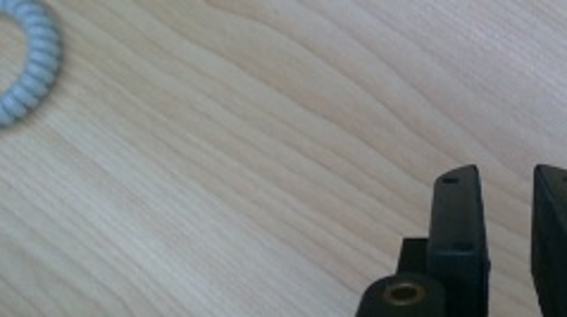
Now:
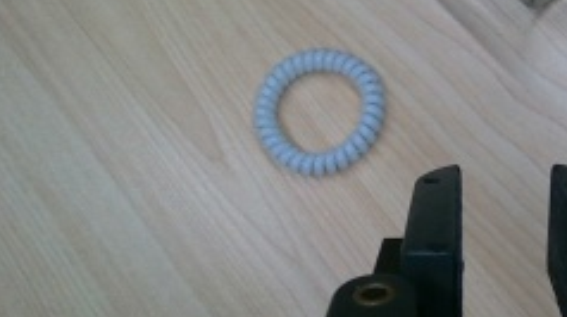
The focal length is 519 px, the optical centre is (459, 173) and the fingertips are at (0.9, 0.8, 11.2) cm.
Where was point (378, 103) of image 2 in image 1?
[47, 36]
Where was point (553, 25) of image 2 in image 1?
out of view
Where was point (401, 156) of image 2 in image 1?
[92, 90]
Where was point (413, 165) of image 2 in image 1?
[107, 97]
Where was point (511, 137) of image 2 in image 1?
[210, 45]
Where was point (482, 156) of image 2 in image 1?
[184, 72]
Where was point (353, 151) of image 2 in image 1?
[25, 94]
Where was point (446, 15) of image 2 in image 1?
out of view
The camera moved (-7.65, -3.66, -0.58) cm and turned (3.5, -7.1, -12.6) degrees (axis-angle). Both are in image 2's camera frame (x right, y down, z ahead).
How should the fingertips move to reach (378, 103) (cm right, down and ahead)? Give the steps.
In image 1: (47, 36)
Lens distortion: small
Without the rotation = (47, 36) rotated by (-3.5, 7.1, 12.6) degrees = (180, 7)
Shift in x = 180 - 378 = -198 px
Pixels from centre = 180 - 459 = -279 px
Depth = (focal length * move right - pixels from centre * move ahead) / shift = (519 * (-7.65) - (-279) * (-0.58)) / (-198) = (-3970.35 - 161.82) / (-198) = -4132.17 / (-198) = 20.9 cm
Right of the camera = (x - centre x) * depth / focal length = (378 - 459) * 20.9 / 519 = -3.3 cm
Down from the camera = (y - centre y) * depth / focal length = (103 - 173) * 20.9 / 519 = -2.8 cm
From the fingertips = (right, down, depth) - fingertips = (-3.3, -2.8, 20.9) - (0.9, 0.8, 11.2) = (-4.2, -3.6, 9.7) cm
Between the fingers? no
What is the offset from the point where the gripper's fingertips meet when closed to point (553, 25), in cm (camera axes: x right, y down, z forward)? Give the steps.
In image 1: out of view, so can't triangulate
Estimated depth ~ 21.6 cm
Right of the camera = (x - centre x) * depth / focal length = (553 - 459) * 21.6 / 519 = 3.9 cm
Down from the camera = (y - centre y) * depth / focal length = (25 - 173) * 21.6 / 519 = -6.2 cm
From the fingertips = (right, down, depth) - fingertips = (3.9, -6.2, 21.6) - (0.9, 0.8, 11.2) = (3.0, -7.0, 10.4) cm
Between the fingers? no
